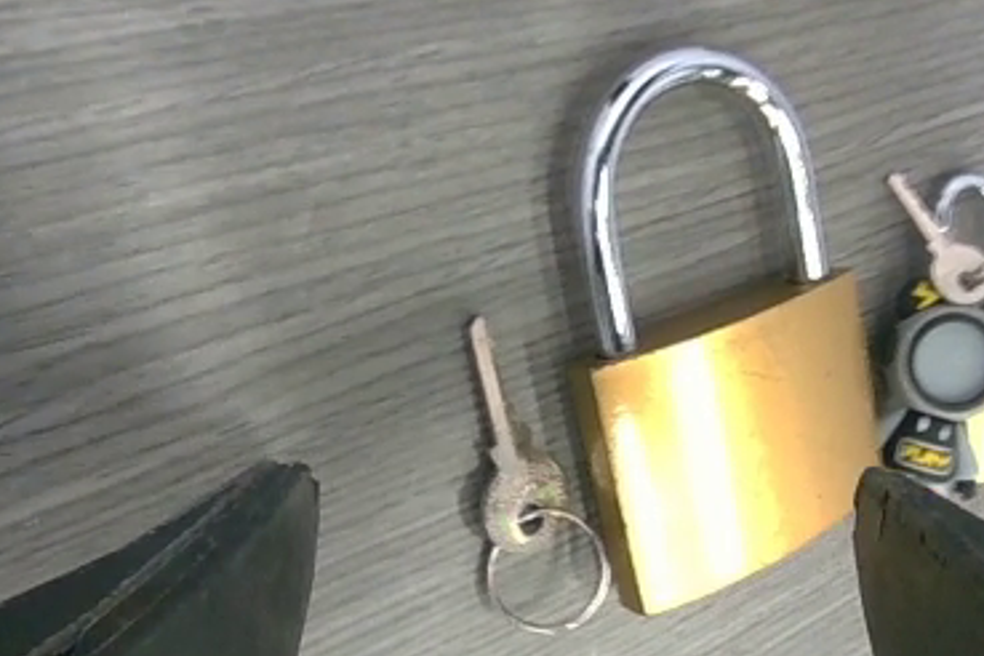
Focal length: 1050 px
Input: how far away is the silver key at (529,481) from the camera in this shot
Measure in cm. Leave out the unit.
Output: 19.1
Input: how long is the thing, the padlock at (729,420)
Measure in cm. Leave out the unit.
Output: 9.8
